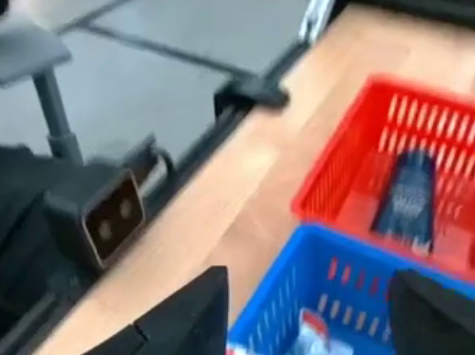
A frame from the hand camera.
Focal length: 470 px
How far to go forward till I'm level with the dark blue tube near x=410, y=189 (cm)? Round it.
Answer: 18 centimetres
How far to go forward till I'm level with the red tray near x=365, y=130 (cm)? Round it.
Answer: 23 centimetres
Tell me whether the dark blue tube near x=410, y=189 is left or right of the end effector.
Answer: Right
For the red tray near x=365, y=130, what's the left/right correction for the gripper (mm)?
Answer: Right: 63 millimetres
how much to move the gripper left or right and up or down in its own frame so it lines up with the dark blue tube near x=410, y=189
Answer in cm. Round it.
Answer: Right: 8 centimetres; down: 4 centimetres
